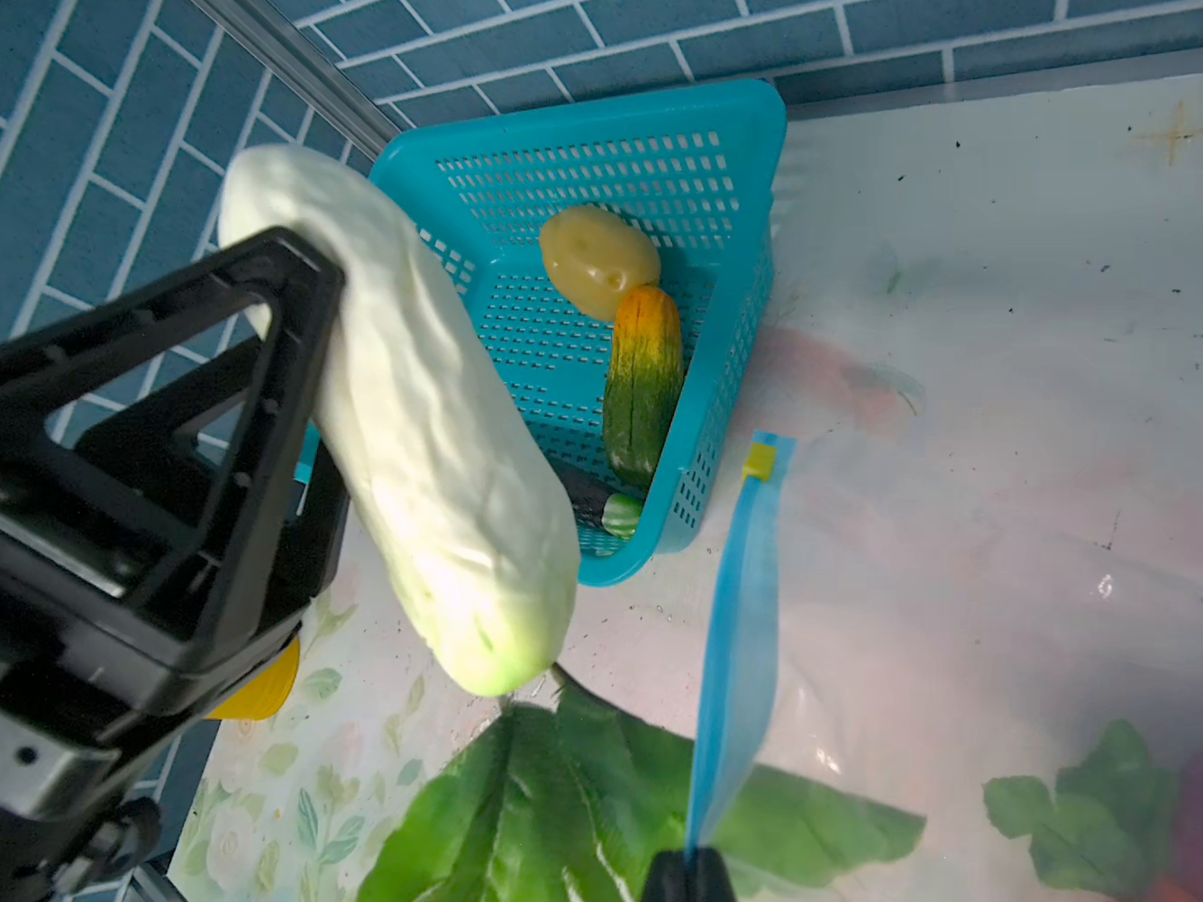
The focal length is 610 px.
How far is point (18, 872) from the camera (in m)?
0.115
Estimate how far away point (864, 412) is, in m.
0.366
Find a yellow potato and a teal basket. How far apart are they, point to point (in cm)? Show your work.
Yellow potato: pixel (602, 258), depth ≈ 39.3 cm
Teal basket: pixel (668, 157), depth ≈ 38.2 cm
Offset in the image plane ≈ 7.0 cm
Depth offset = 39.3 - 38.2 = 1.1 cm
Distance = sqrt(offset in the image plane^2 + depth offset^2) = sqrt(7.0^2 + 1.1^2) = 7.1 cm
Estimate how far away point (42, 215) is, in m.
0.465
